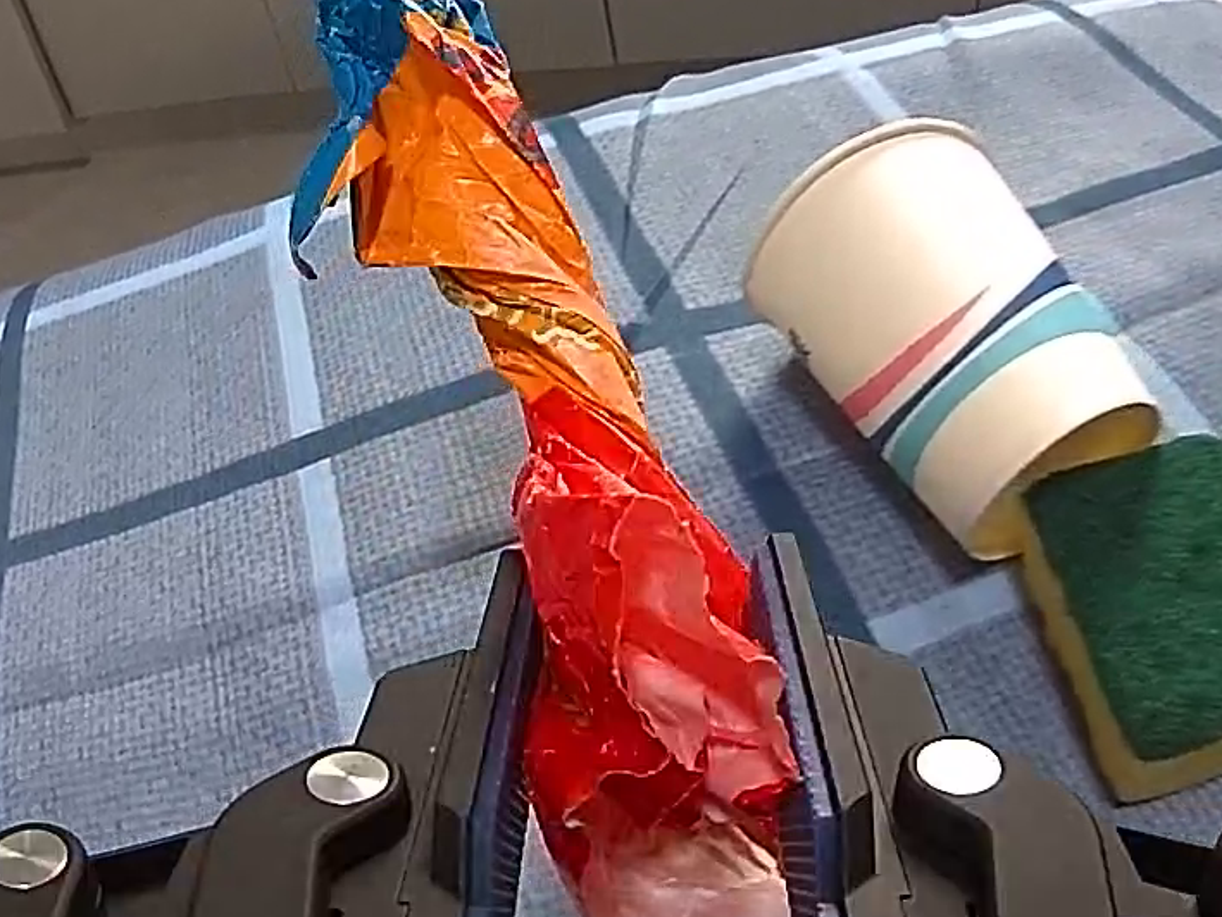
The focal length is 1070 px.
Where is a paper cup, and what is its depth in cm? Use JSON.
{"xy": [910, 278], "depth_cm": 22.2}
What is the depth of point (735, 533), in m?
0.237
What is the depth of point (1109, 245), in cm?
29.8
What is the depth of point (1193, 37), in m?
0.380
